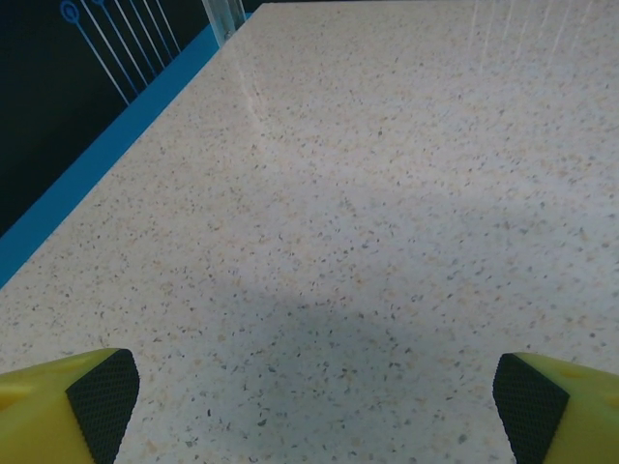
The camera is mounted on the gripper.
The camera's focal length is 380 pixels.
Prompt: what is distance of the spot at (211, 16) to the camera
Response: 498 millimetres

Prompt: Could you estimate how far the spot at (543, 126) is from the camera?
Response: 276 millimetres

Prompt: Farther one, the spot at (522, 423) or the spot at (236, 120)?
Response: The spot at (236, 120)

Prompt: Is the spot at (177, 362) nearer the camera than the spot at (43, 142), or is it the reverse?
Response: The spot at (177, 362)

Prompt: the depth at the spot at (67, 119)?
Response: 355 millimetres

